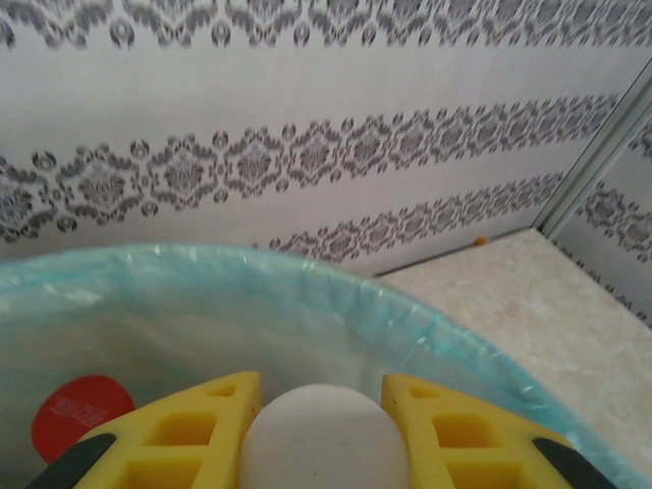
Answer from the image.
> Tell me the distance from the camera to the surface at (x=412, y=198). [inches] Reply in plain English.
The scene depth at the surface at (x=412, y=198) is 19.7 inches.
> How far away from the viewer does the surface at (x=475, y=22) sit, in inches? Reply in plain English.
The distance from the camera to the surface at (x=475, y=22) is 14.0 inches.
> In terms of distance to the camera, which is greater: the surface at (x=582, y=208) or the surface at (x=528, y=117)? Reply in plain English.
Between the surface at (x=528, y=117) and the surface at (x=582, y=208), the one that lies farther from the camera is the surface at (x=582, y=208).
